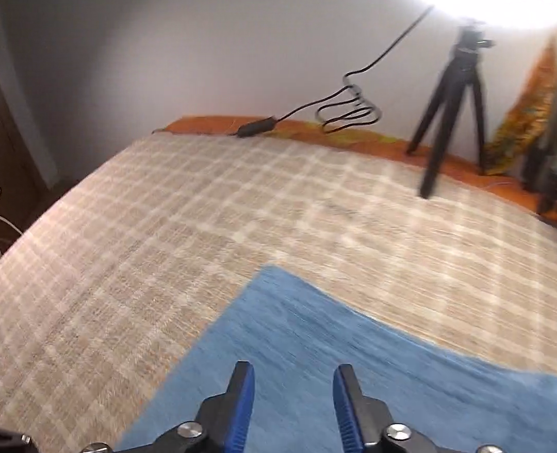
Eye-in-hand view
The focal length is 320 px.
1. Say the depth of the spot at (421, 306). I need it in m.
About 0.24 metres
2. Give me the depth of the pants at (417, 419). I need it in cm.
About 15 centimetres
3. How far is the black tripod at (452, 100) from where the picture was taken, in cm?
About 29 centimetres
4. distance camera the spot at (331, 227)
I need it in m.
About 0.31 metres
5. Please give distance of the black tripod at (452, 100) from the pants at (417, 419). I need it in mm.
About 306 millimetres
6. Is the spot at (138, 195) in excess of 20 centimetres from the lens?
Yes
